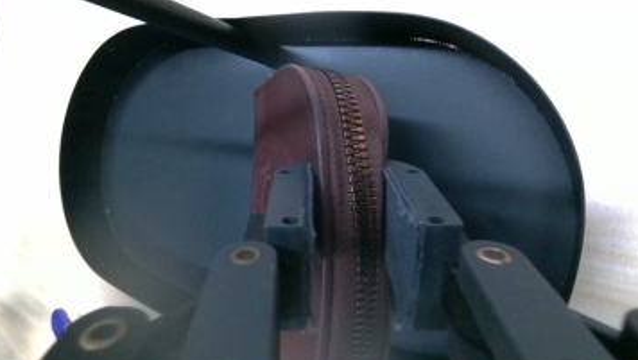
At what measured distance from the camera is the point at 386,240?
10.1 cm

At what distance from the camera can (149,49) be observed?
25.1 centimetres

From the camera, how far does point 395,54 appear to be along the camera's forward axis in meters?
0.167

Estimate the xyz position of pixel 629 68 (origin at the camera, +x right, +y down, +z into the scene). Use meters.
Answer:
(0.103, -0.037, 0.129)

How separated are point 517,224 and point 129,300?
24.2 centimetres

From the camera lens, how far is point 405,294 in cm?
8.3

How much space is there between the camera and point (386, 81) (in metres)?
0.169

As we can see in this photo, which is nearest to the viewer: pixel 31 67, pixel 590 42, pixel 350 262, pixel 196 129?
pixel 350 262

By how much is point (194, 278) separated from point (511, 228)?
0.173 m

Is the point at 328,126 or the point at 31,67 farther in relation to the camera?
the point at 31,67

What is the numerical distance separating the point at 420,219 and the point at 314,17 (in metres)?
0.116

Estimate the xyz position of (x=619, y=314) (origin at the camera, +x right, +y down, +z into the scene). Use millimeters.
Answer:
(98, 44, 130)

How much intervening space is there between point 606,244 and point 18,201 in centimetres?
43.9

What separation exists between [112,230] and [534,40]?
0.274 m

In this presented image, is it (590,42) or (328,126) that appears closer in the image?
(328,126)

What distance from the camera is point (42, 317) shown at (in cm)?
32.7

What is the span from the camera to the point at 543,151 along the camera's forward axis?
5.44 inches

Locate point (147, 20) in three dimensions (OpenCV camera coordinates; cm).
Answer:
(-6.5, -6.1, 14.5)

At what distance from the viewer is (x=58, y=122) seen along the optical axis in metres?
0.322

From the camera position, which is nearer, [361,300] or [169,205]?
[361,300]

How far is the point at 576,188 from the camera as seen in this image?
13.1 centimetres

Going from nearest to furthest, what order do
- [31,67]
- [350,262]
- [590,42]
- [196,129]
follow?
1. [350,262]
2. [590,42]
3. [196,129]
4. [31,67]

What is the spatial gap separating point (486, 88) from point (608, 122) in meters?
0.041
